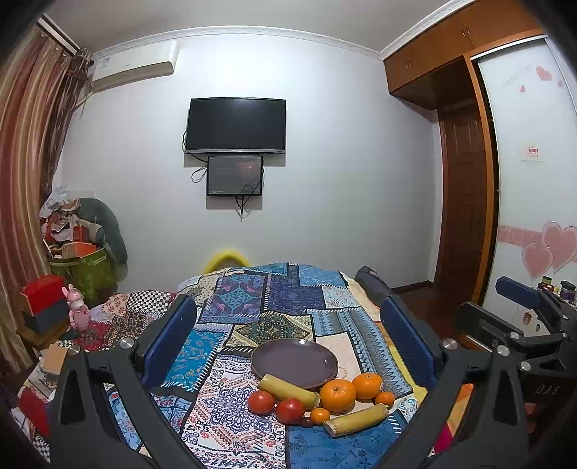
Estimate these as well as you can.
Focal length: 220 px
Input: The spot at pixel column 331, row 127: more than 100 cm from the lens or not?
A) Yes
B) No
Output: A) Yes
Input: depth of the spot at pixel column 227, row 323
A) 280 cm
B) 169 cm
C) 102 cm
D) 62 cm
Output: D) 62 cm
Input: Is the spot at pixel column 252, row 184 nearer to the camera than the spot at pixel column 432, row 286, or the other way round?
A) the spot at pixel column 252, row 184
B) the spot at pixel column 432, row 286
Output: A) the spot at pixel column 252, row 184
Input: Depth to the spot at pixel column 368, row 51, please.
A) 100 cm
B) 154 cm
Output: B) 154 cm
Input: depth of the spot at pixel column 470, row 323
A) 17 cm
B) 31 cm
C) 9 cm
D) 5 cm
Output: C) 9 cm
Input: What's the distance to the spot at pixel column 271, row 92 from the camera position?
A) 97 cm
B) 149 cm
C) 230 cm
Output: B) 149 cm
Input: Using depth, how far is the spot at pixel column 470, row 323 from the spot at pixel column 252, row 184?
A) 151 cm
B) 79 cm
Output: A) 151 cm
